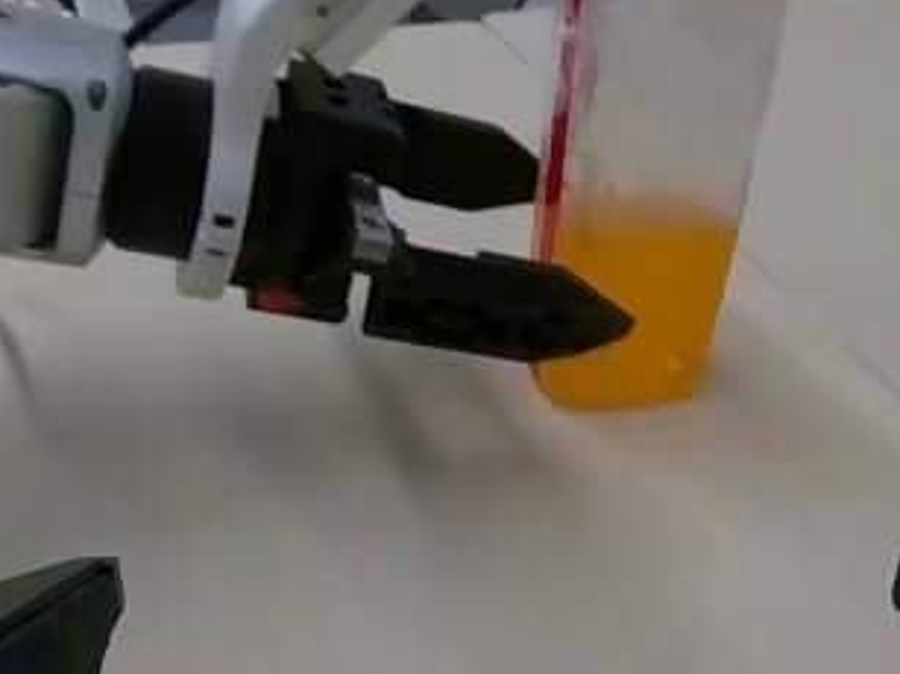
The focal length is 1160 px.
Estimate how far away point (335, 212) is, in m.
0.300
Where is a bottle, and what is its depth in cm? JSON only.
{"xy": [675, 4], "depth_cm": 29.0}
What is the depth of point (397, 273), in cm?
29.5
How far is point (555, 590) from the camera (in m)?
0.305
